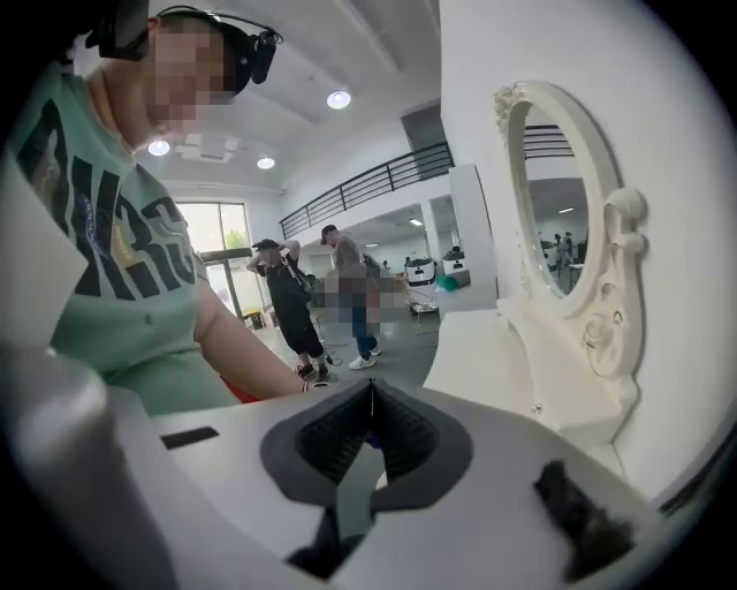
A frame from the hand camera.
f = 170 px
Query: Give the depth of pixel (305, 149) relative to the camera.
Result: approximately 452.5 centimeters
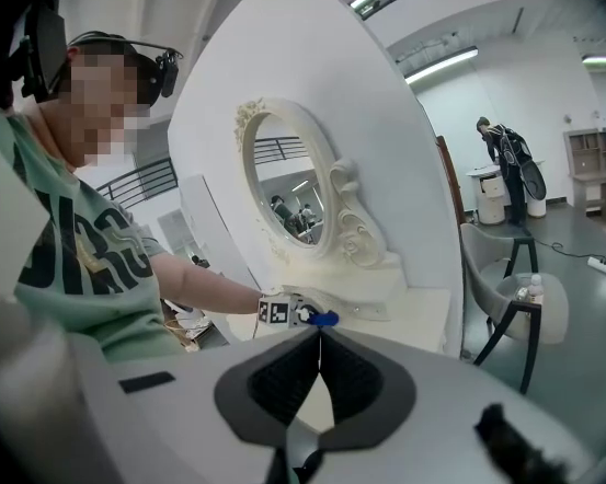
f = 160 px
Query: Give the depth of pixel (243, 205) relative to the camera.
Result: approximately 110.8 centimeters
